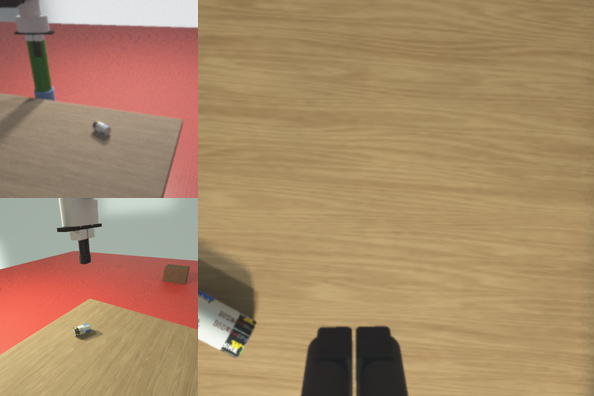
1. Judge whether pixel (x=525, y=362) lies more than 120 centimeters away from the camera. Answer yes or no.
No
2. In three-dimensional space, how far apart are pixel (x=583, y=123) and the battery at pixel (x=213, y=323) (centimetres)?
32.9 centimeters
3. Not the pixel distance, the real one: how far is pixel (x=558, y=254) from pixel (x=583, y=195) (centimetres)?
5.2 centimeters
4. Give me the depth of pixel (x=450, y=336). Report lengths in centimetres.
50.9 centimeters
